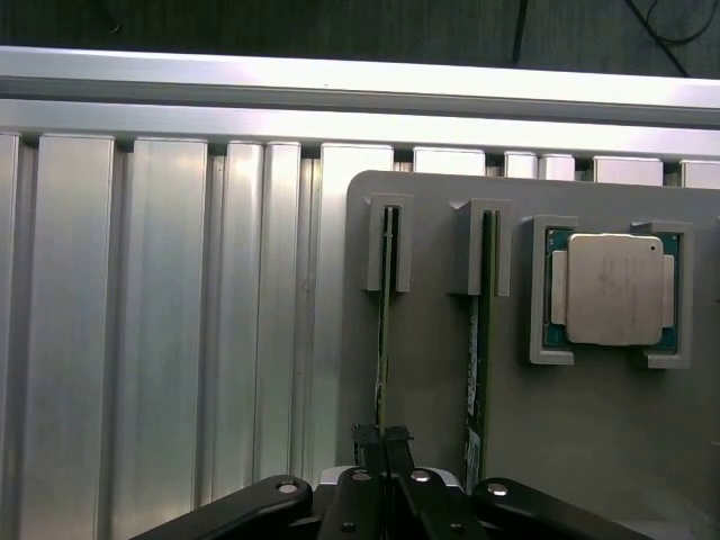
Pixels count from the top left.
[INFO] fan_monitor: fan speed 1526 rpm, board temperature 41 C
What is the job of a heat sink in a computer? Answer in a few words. Drawing heat away from components
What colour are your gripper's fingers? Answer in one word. Black
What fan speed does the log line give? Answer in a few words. 1526 rpm
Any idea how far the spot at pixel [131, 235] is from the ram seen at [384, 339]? Roughly 0.117m
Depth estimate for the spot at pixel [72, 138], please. Roughly 0.186m
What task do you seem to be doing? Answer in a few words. Handling computer parts in a fixture
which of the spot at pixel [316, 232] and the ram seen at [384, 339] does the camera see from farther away The spot at pixel [316, 232]
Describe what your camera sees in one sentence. A black gripper is over a grey fixture that holds two upright green circuit boards and a processor with a metal lid, on a ridged metal surface.
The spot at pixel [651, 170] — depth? Roughly 0.193m
